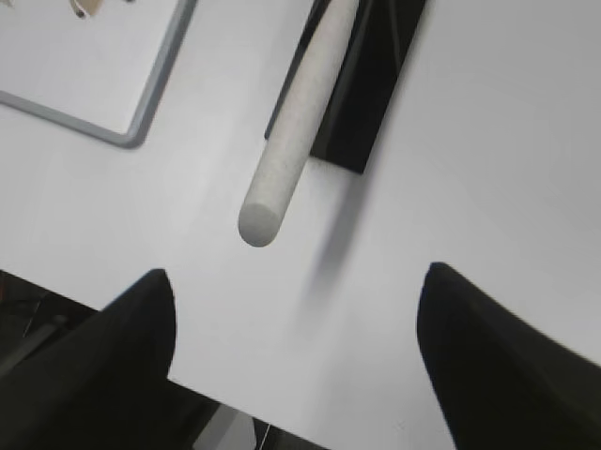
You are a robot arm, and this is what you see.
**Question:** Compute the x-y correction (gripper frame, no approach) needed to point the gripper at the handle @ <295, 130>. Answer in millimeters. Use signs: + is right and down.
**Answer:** (1, -23)

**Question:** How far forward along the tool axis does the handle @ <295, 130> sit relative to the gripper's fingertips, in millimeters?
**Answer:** 89

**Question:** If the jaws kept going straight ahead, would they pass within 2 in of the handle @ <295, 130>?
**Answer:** yes

